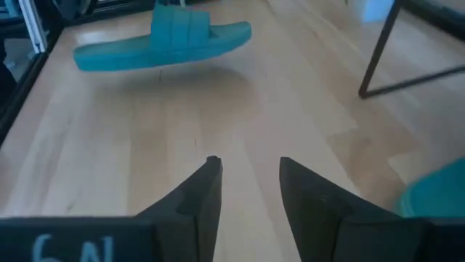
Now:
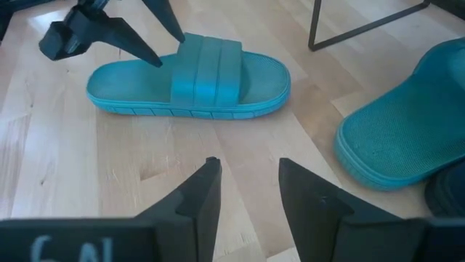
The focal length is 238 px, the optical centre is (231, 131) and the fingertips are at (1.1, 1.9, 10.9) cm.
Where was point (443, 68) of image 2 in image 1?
out of view
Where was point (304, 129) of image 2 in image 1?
[355, 187]
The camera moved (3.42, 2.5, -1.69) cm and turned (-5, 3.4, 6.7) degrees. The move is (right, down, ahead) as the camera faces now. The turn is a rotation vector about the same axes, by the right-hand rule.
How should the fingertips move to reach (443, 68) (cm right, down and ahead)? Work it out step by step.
Match in image 1: out of view, so can't triangulate
Estimated depth ≈ 24.8 cm
Right of the camera ≈ 22.4 cm
Down from the camera ≈ -6.7 cm
From the fingertips = (right, down, depth) - fingertips = (22.4, -6.7, 24.8) - (1.1, 1.9, 10.9) = (21.3, -8.6, 13.9) cm
If I closed now, would that point be between the fingertips? no
